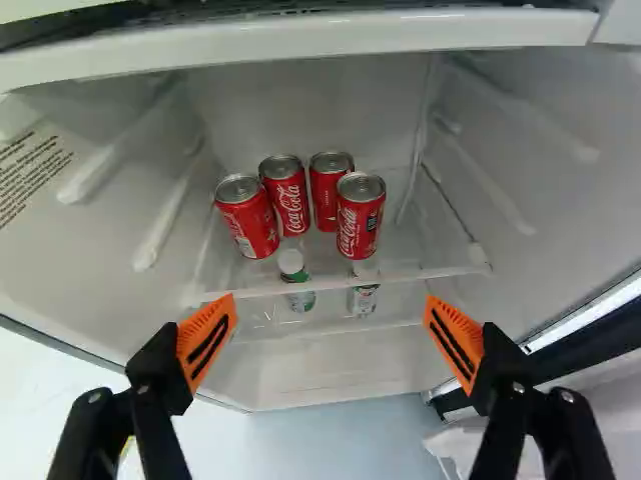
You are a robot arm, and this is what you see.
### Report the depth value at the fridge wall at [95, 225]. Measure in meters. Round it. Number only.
0.19

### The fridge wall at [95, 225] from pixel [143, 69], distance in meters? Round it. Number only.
0.13

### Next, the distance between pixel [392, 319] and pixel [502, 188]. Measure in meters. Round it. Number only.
0.28

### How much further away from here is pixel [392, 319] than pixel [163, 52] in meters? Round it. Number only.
0.34

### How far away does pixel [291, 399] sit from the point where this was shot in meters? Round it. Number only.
0.54

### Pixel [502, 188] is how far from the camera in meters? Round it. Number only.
0.27

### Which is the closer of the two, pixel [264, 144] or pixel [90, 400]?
pixel [90, 400]

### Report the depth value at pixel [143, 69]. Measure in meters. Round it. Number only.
0.13

